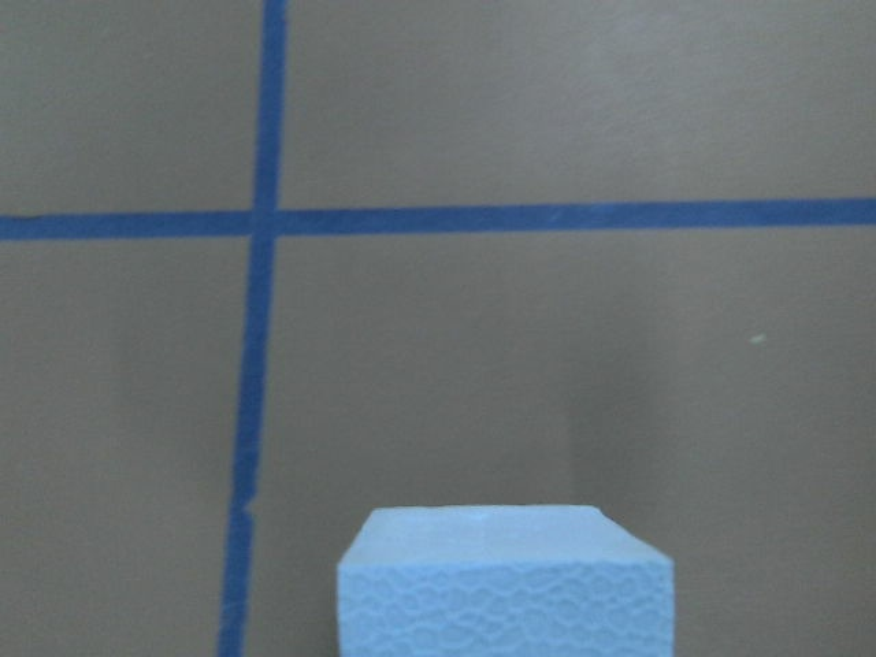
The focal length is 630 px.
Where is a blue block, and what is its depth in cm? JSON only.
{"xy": [445, 581], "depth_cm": 11.7}
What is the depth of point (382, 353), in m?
0.251
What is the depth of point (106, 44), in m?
0.270
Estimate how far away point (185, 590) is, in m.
0.247
